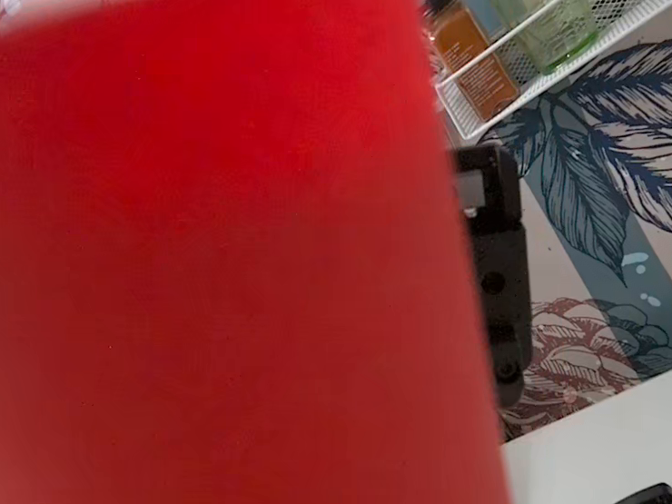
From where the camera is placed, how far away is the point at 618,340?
0.689 m

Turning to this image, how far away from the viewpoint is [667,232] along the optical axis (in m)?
0.622

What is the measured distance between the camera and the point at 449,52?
525mm

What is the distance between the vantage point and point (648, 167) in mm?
604

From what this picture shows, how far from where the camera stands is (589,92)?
1.960 ft

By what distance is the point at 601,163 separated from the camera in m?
0.619

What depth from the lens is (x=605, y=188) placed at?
0.628 metres
